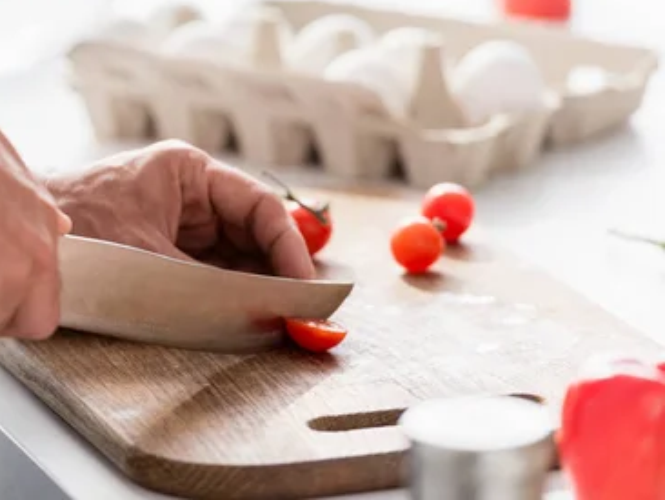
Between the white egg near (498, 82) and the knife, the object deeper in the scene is the white egg.
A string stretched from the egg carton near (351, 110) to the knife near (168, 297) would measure 0.33 m.
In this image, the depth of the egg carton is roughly 1.52 m.
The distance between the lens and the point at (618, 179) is 1.53 m.
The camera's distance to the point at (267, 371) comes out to 1.23 m.
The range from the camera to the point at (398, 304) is 1.31 m.
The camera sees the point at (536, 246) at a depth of 1.43 m.
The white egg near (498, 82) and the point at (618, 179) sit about 0.09 m from each other.
